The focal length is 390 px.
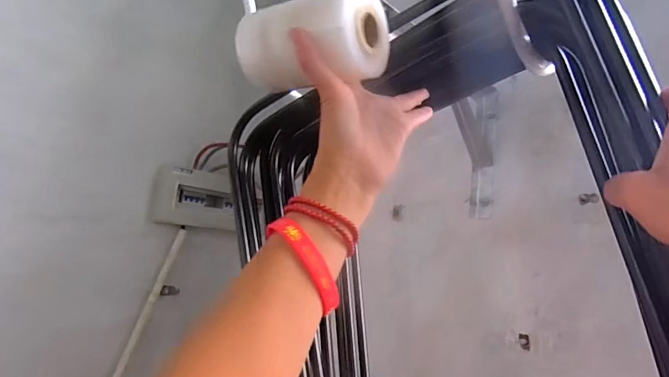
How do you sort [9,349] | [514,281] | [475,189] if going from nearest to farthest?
[514,281] → [475,189] → [9,349]

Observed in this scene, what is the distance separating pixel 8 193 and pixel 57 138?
0.664 ft

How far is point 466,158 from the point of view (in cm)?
87.3

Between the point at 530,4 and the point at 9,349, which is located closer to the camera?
the point at 530,4

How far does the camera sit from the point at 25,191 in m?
1.26

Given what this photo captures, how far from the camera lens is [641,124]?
0.22 meters

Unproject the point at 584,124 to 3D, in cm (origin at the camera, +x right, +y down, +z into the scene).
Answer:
(18.2, -4.6, 26.9)

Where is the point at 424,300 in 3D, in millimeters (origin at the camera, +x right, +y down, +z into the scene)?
(221, 269, 924)

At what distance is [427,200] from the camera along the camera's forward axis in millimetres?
966

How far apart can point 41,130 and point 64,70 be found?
0.20 meters

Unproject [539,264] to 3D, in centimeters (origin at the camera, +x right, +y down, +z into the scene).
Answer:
(41.7, 15.3, 75.5)

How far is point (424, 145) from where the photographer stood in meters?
0.96

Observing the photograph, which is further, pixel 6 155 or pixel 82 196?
pixel 82 196

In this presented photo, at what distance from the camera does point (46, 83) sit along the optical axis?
126.7 centimetres

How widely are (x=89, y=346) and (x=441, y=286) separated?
1.12 meters

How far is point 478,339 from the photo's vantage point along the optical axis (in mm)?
802

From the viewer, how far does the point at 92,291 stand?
4.293 feet

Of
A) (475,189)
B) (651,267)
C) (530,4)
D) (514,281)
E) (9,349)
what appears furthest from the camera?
(9,349)

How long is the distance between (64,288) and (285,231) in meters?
1.30

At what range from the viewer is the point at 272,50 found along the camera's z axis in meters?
0.30

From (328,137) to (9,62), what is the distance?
1.29 meters

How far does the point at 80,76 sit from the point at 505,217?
1331 mm
